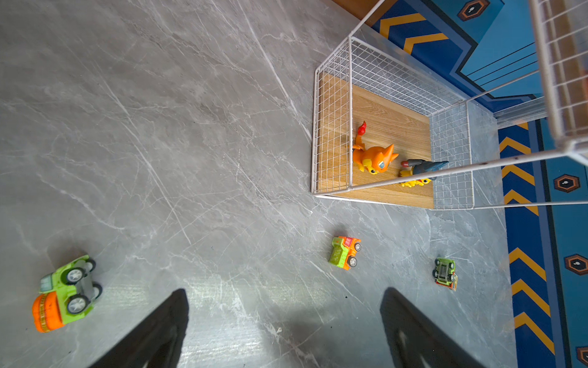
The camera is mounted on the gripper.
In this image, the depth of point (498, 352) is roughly 53.2 cm.
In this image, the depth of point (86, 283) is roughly 17.9 cm.
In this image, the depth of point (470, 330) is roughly 48.5 cm.
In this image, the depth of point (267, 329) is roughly 26.9 cm.
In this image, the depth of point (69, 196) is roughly 19.2 cm.
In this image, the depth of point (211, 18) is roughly 27.6 cm.
